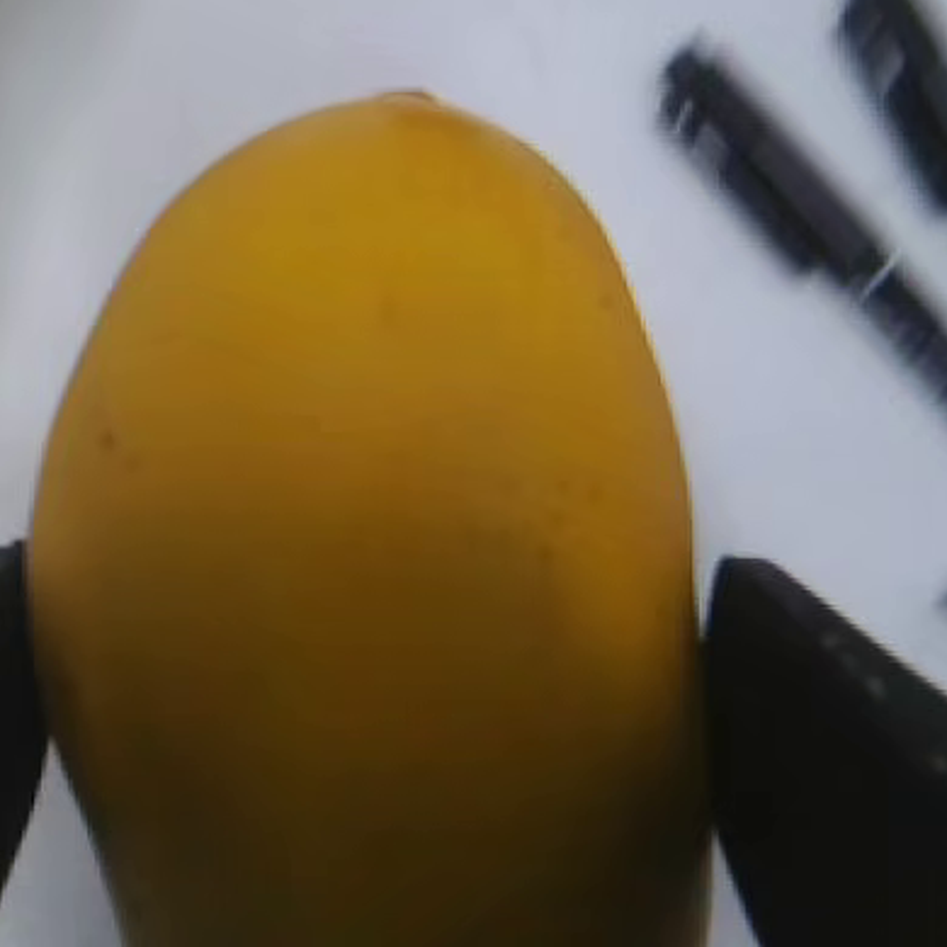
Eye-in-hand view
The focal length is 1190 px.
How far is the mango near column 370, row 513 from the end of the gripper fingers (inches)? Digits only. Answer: 1.5
